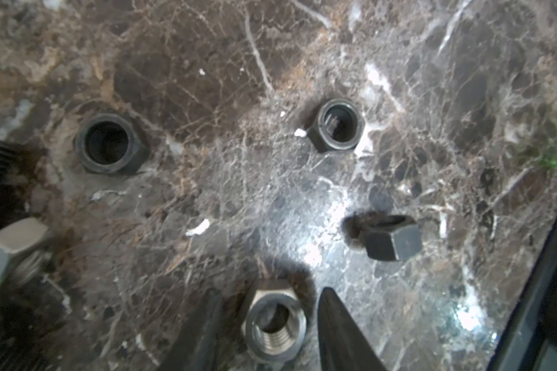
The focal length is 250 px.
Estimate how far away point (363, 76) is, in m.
0.118
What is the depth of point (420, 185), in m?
0.118
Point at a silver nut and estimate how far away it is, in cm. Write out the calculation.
Pixel: (273, 327)
Edges: (242, 321), (306, 320)
Size in the image = √((306 - 242)² + (321 - 320)²) = 64 px
Actual size ≈ 2.4 cm
Depth = focal length × actual size / size in the image = 250 × 2.4 / 64 = 9.4 cm
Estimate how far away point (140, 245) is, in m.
0.096
